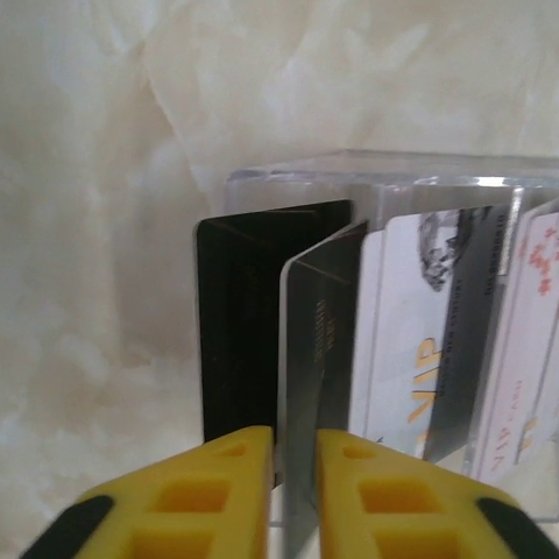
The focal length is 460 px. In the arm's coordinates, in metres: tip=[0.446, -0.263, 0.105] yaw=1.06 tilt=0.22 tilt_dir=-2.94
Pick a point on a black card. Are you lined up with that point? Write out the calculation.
Black card: pixel (235, 315)
Spot straight below the gripper: (295, 450)
Error right in the picture ≈ -0.015 m
Error up in the picture ≈ 0.025 m
Picture right, in the arm's axes = (cos(yaw), sin(yaw)) = (cos(1.06), sin(1.06)) = (0.489, 0.872)
Picture up, in the arm's axes = (-sin(yaw), cos(yaw)) = (-0.872, 0.489)
Move = error right × picture right + error up × picture up = -0.015 × (0.489, 0.872) + 0.025 × (-0.872, 0.489) = (-0.029, -0.001) m
New position = tip + move = (0.446, -0.263) + (-0.029, -0.001) = (0.417, -0.264) m
Length of the move = √((-0.029)² + (-0.001)²) = 0.029 m
Lined up (within 0.02 m)? 0.029 ≥ 0.02, so no
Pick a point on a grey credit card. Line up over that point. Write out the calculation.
Grey credit card: pixel (320, 338)
Spot straight below the gripper: (295, 450)
Error right in the picture ≈ 0.004 m
Error up in the picture ≈ 0.022 m
Picture right, in the arm's axes = (cos(yaw), sin(yaw)) = (cos(1.06), sin(1.06)) = (0.489, 0.872)
Picture up, in the arm's axes = (-sin(yaw), cos(yaw)) = (-0.872, 0.489)
Move = error right × picture right + error up × picture up = 0.004 × (0.489, 0.872) + 0.022 × (-0.872, 0.489) = (-0.017, 0.014) m
New position = tip + move = (0.446, -0.263) + (-0.017, 0.014) = (0.429, -0.249) m
Length of the move = √((-0.017)² + 0.014²) = 0.022 m
Lined up to begin with (within 0.02 m)? 0.022 ≥ 0.02, so no
